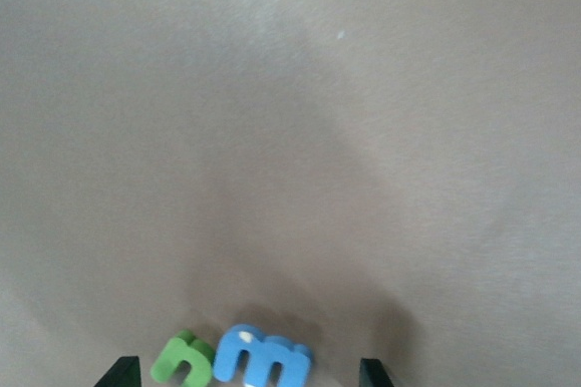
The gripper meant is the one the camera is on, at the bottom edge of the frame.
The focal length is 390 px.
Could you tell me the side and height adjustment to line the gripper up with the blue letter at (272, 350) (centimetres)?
Right by 1.0 cm, up by 2.0 cm

